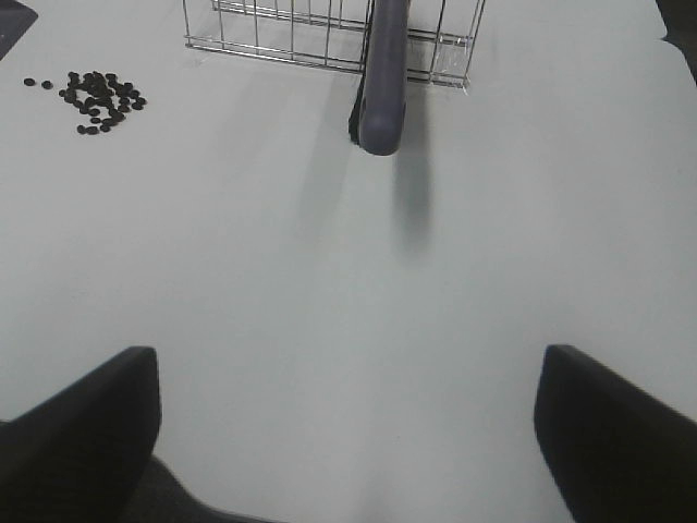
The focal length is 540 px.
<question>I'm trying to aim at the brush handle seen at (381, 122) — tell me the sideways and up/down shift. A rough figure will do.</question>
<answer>Right 24 millimetres and up 23 millimetres.</answer>
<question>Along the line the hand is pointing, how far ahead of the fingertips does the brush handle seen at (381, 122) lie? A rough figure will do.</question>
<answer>Roughly 227 millimetres.</answer>
